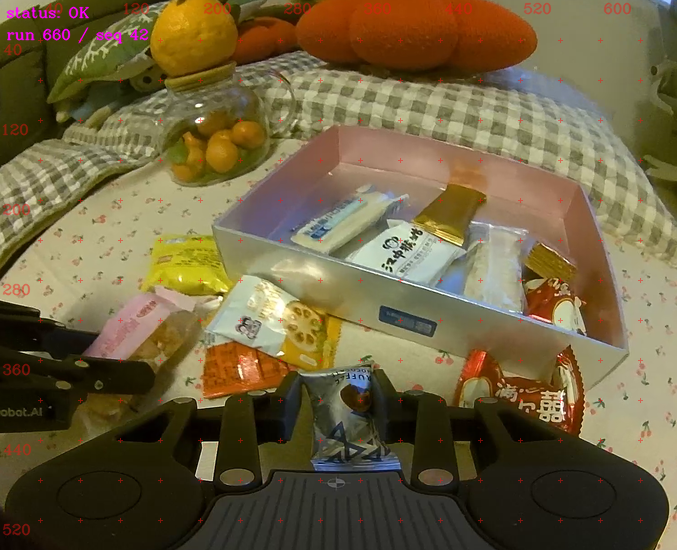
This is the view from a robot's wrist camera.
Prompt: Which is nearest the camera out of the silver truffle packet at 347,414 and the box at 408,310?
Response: the silver truffle packet

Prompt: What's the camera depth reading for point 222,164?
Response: ~34.3 cm

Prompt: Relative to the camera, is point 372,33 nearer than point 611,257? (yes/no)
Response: no

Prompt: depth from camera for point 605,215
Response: ~27.6 cm

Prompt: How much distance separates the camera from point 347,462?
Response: ~11.0 cm

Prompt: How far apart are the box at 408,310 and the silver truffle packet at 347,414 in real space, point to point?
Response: ~7.3 cm

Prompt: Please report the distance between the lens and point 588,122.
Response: ~32.9 cm

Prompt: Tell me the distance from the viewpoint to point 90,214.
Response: ~31.7 cm

